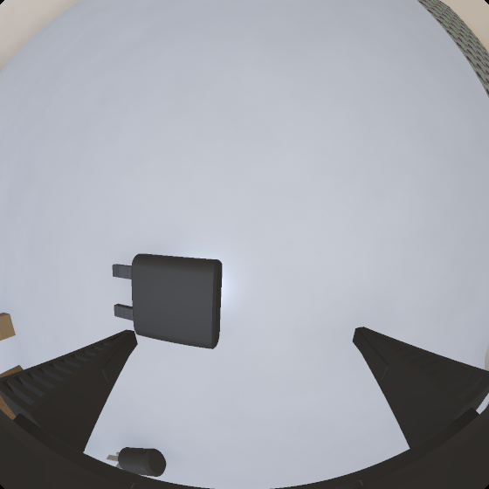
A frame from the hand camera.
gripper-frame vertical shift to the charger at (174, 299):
2.1 cm up
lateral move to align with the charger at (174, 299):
3.1 cm left
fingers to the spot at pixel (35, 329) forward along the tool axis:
2.0 cm
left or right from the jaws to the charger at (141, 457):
left
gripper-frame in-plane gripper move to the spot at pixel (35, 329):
18.7 cm left; 3.5 cm down
